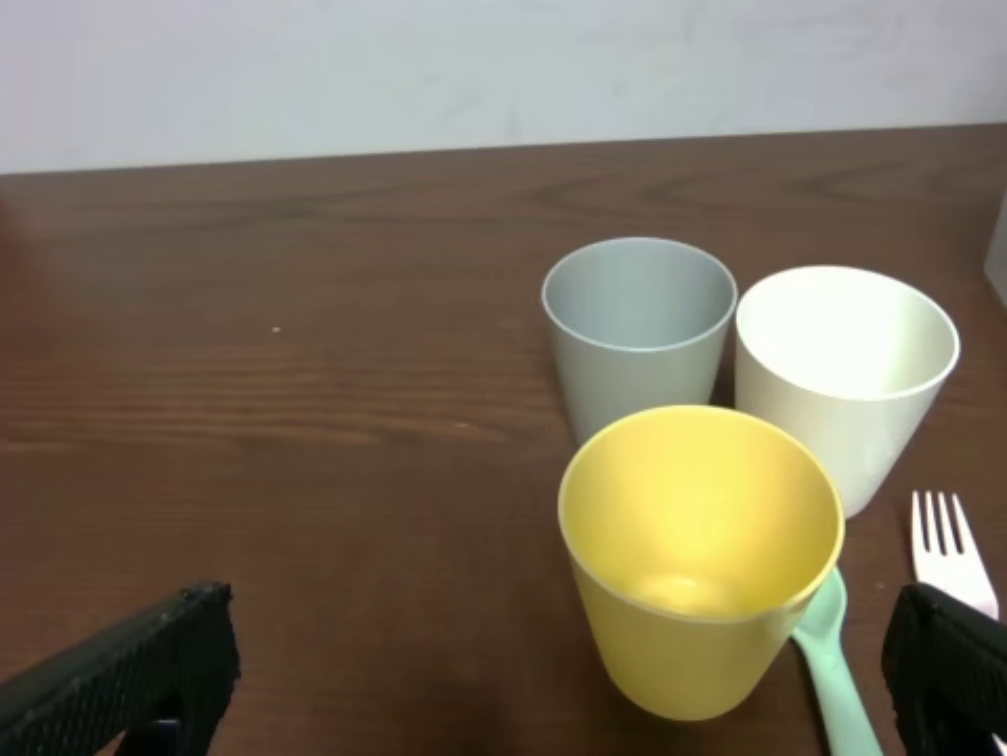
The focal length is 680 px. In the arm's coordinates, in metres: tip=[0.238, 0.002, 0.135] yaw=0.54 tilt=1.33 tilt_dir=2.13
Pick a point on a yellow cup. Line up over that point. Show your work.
Yellow cup: pixel (699, 551)
Going straight down, the gripper lands: below the picture
Error right in the picture ≈ 0.049 m
Error up in the picture ≈ 0.099 m
Picture right, in the arm's axes = (cos(yaw), sin(yaw)) = (cos(0.54), sin(0.54)) = (0.858, 0.514)
Picture up, in the arm's axes = (-sin(yaw), cos(yaw)) = (-0.514, 0.858)
Move = error right × picture right + error up × picture up = 0.049 × (0.858, 0.514) + 0.099 × (-0.514, 0.858) = (-0.009, 0.110) m
New position = tip + move = (0.238, 0.002) + (-0.009, 0.110) = (0.229, 0.112) m
Length of the move = √((-0.009)² + 0.110²) = 0.110 m
Lined up to begin with (within 0.02 m)? 0.110 ≥ 0.02, so no
